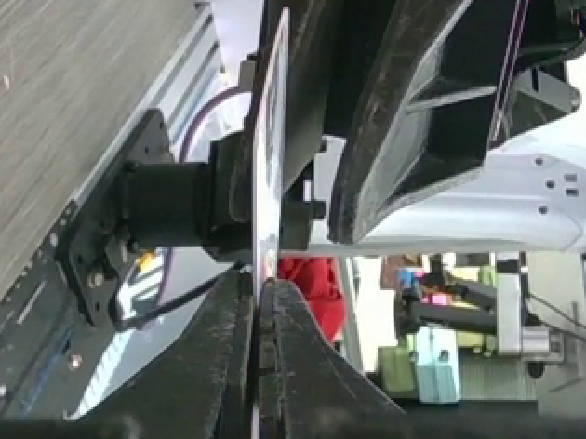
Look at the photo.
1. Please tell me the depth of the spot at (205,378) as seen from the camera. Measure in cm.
9.3 centimetres
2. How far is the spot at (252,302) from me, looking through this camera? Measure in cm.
12.4 centimetres
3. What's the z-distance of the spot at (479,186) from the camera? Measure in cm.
52.1 centimetres
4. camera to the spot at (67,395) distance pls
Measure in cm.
50.7 centimetres
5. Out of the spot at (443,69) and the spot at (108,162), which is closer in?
The spot at (443,69)
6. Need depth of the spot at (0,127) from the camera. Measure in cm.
44.4 centimetres
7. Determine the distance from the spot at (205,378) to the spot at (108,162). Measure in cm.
50.2 centimetres
